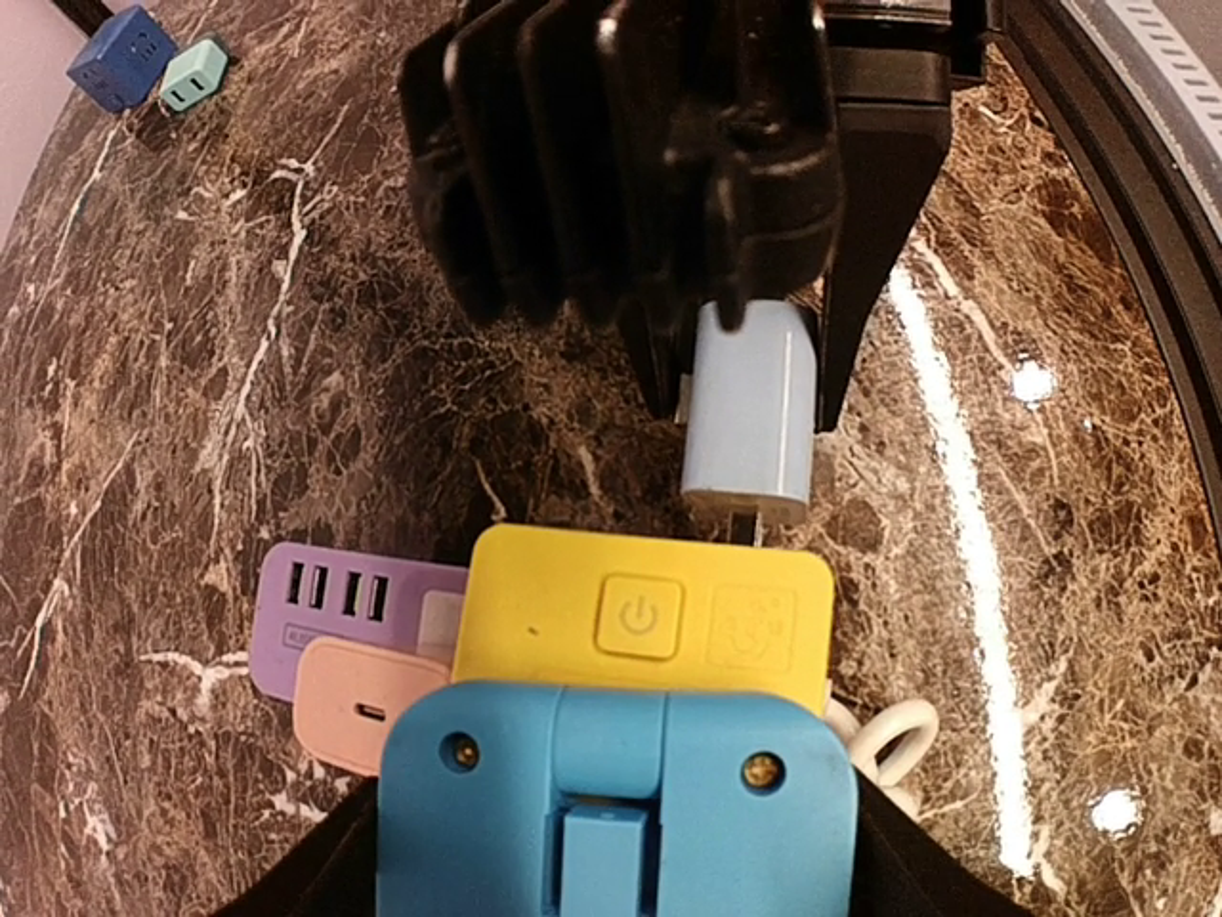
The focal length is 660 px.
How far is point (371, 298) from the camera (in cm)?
24.3
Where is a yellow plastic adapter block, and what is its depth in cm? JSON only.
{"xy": [583, 610], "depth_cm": 10.0}
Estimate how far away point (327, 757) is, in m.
0.121
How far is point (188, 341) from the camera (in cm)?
26.7
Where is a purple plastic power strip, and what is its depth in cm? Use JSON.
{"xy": [316, 591], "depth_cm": 18.0}
